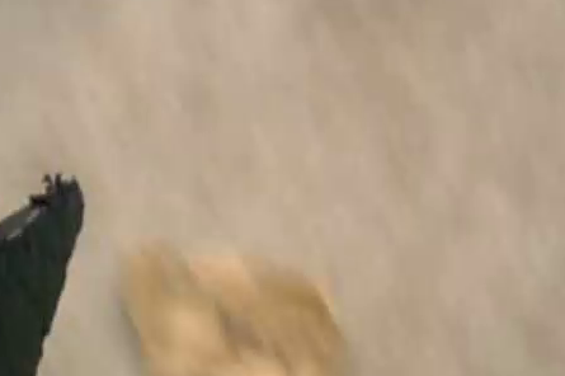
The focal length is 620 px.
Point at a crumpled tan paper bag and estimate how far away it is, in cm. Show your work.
Location: (231, 349)
Endpoints: (119, 284), (343, 374)
Size in pixels = sqrt((343 - 119)^2 + (374 - 284)^2) = 241 px
Physical size: about 19.8 cm
Distance = focal length * physical size / size in pixels = 620 * 19.8 / 241 = 50.9 cm
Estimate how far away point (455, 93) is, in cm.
73.7
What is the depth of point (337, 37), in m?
0.758
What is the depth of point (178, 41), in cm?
70.9
